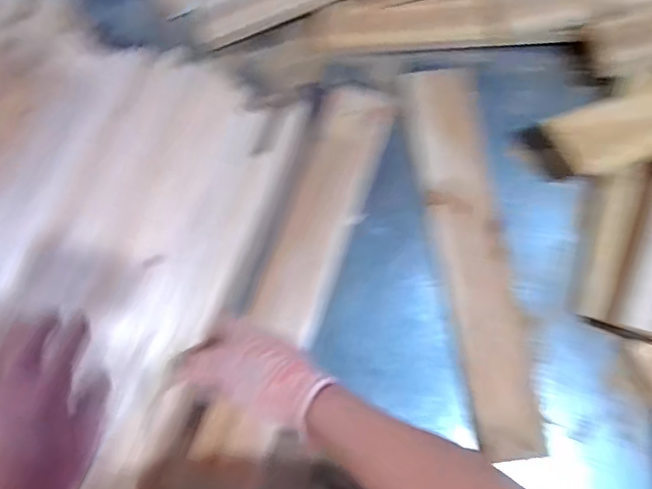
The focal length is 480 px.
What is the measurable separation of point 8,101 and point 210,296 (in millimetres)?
325

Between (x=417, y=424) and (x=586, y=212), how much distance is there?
33.5cm

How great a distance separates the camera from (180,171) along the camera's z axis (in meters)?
0.564

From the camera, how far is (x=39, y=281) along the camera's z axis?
0.521m

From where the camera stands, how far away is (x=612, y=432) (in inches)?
22.33

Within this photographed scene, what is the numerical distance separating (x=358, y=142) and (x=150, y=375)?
1.248 feet

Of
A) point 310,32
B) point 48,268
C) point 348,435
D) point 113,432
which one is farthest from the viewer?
point 310,32

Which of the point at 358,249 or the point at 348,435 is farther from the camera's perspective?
the point at 358,249

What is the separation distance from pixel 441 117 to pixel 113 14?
51.2cm

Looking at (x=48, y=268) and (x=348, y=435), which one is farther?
(x=48, y=268)

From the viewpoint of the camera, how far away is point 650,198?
0.582 metres

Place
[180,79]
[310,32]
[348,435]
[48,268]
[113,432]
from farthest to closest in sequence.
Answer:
[310,32] → [180,79] → [48,268] → [113,432] → [348,435]

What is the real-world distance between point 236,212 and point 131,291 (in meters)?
0.141

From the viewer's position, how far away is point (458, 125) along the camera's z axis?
2.112 feet

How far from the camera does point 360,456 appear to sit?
1.180 feet

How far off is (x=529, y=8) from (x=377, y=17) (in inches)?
8.47

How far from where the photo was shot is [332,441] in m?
0.371

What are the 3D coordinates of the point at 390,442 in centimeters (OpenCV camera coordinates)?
(4.7, 14.4, 35.1)

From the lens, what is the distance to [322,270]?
0.590 metres

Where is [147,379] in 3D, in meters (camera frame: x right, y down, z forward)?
(-0.183, 0.138, 0.493)

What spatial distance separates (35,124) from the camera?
22.15 inches

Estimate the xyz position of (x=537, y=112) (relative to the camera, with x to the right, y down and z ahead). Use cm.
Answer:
(28.5, -17.7, 65.0)

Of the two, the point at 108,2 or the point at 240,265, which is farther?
the point at 108,2
